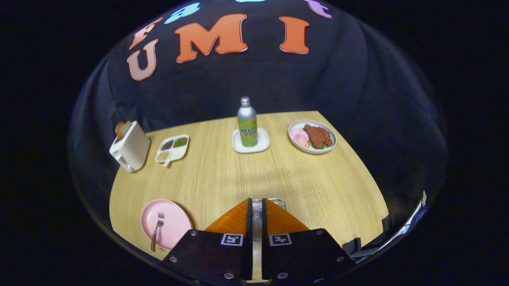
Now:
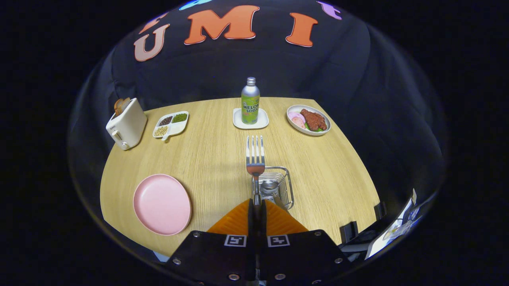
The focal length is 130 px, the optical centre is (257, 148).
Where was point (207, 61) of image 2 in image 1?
[202, 80]
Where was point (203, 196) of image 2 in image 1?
[204, 222]
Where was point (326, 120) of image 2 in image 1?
[331, 135]
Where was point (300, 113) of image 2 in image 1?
[303, 129]
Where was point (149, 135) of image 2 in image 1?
[152, 159]
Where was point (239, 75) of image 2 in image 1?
[237, 91]
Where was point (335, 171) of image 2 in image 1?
[340, 191]
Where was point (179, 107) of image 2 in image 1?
[179, 129]
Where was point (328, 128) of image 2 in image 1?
[333, 143]
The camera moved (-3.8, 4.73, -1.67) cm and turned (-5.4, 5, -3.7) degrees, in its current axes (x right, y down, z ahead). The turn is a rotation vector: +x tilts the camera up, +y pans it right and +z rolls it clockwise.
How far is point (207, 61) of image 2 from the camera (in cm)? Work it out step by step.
Match in image 1: (202, 80)
Lens distortion: too large to triangulate
Estimated depth ≈ 48.2 cm
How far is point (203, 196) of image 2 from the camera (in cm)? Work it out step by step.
Match in image 1: (204, 222)
Lens distortion: too large to triangulate
Estimated depth ≈ 29.6 cm
